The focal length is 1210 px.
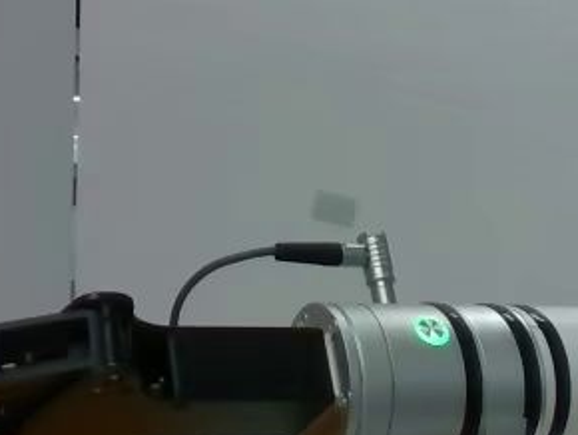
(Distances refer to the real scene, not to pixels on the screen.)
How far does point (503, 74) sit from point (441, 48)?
45mm

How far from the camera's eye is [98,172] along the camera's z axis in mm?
885

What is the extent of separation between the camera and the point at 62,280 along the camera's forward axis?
0.88 metres

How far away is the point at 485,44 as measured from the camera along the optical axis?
0.82 meters

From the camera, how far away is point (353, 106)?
0.84m

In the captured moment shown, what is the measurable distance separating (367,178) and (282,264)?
0.277 ft

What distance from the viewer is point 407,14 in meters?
0.83

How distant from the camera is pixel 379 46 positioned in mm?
835

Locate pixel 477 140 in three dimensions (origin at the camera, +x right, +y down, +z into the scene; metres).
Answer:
(0.125, -0.051, 0.815)

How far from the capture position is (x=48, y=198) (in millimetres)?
859

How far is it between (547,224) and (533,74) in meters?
0.10

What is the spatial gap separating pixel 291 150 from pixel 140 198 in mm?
118

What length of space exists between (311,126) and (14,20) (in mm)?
215

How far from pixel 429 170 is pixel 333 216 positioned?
0.07m

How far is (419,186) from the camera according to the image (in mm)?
824

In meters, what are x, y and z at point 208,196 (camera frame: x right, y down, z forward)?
(-0.058, -0.015, 0.862)

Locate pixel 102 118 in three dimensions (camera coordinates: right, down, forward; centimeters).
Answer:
(-13.7, -7.3, 88.6)

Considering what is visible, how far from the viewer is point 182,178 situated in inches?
34.17
